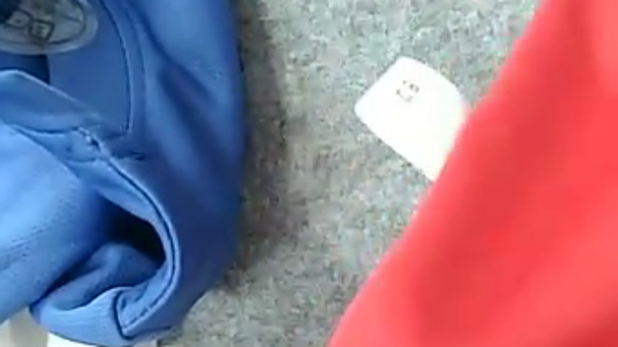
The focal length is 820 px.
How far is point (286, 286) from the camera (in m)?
0.219
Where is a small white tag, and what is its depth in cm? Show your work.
Pixel: (417, 106)
Edges: (391, 146), (446, 78)
Apparent size = sqrt((446 - 391)^2 + (146 - 78)^2) = 87 px
Physical size ≈ 2.2 cm
Distance = focal length * physical size / apparent size = 820 * 2.2 / 87 = 20.7 cm
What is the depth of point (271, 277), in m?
0.220
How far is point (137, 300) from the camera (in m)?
0.177
